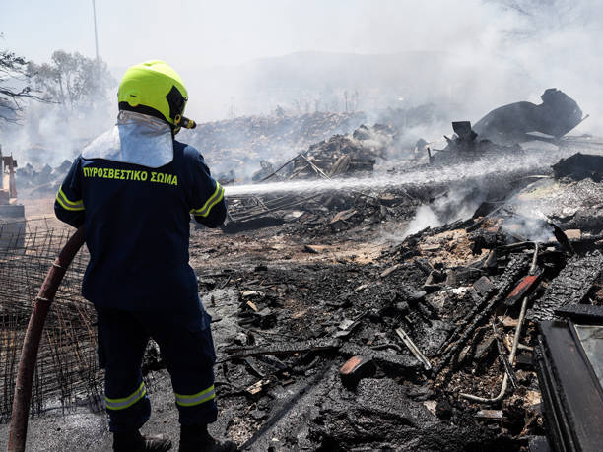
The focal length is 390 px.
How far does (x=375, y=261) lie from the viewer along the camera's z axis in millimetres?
7289

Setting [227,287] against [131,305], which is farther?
[227,287]

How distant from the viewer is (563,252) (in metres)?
4.40

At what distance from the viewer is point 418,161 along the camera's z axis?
667 inches

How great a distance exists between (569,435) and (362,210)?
32.1ft

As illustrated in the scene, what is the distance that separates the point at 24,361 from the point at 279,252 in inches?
277

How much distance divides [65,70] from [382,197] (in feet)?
184

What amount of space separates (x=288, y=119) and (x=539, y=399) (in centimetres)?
3666

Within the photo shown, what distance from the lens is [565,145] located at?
13.2 meters

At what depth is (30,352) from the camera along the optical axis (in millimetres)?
2159

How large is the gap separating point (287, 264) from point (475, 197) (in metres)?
5.50

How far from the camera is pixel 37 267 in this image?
173 inches

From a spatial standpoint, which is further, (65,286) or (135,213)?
(65,286)

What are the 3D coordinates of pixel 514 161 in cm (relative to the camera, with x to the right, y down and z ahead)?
(615, -184, 1094)

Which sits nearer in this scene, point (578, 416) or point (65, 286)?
point (578, 416)

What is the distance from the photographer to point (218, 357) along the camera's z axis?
142 inches

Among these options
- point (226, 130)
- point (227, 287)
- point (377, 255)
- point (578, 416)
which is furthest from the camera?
point (226, 130)

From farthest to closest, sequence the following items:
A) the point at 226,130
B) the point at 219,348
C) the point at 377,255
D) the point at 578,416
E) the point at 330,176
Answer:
the point at 226,130 > the point at 330,176 > the point at 377,255 > the point at 219,348 > the point at 578,416

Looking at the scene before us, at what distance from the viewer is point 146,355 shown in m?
3.67

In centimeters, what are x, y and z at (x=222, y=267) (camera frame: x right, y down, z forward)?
(-152, 80, 767)

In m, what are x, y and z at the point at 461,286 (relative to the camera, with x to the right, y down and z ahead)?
(1.92, 0.72, 4.60)

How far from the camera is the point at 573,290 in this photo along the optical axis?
3.66m

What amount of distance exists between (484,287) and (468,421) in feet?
6.28
